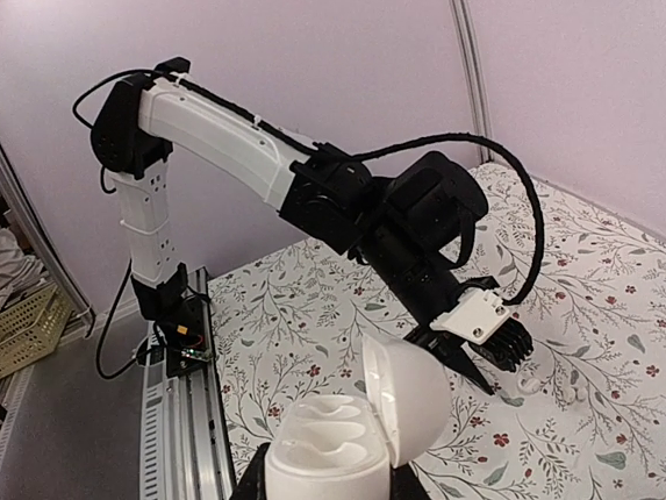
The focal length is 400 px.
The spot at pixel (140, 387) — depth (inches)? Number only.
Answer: 22.1
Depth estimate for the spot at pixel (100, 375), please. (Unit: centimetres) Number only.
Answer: 60.9
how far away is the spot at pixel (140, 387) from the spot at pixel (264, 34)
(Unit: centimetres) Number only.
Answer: 66.8
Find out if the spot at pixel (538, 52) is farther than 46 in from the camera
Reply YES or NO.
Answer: NO
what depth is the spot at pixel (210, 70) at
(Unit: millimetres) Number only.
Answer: 670
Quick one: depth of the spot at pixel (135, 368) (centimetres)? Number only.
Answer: 60.4
